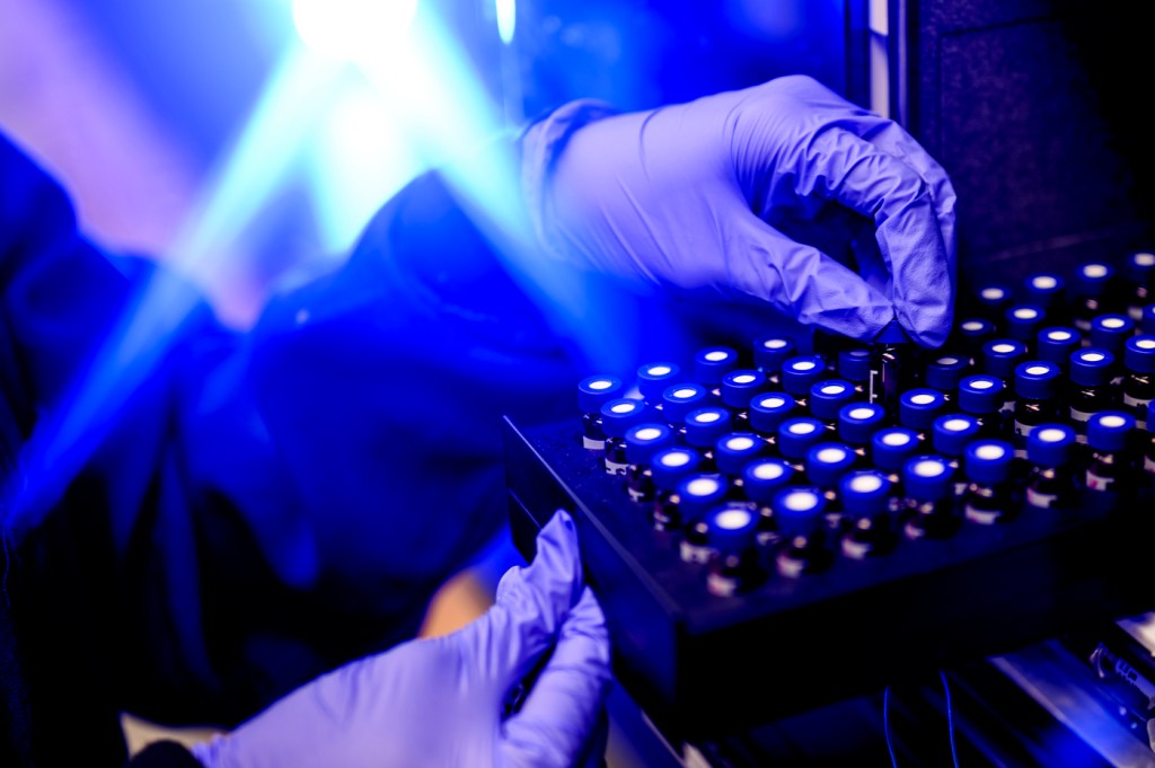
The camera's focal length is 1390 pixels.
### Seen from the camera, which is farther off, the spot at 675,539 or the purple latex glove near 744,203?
The purple latex glove near 744,203.

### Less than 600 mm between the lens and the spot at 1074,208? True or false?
True.

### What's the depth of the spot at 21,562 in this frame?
Approximately 404 mm.

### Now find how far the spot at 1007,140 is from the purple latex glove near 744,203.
Approximately 87 mm.

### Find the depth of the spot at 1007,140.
Approximately 430 mm.

